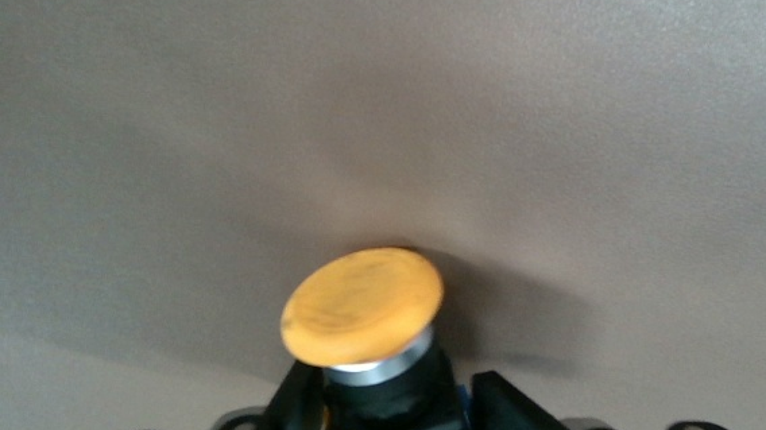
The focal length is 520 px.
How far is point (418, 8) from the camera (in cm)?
11.4
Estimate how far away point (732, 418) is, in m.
0.164
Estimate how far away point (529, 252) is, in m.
0.139
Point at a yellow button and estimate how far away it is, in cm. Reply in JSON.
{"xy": [367, 303], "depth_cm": 12.1}
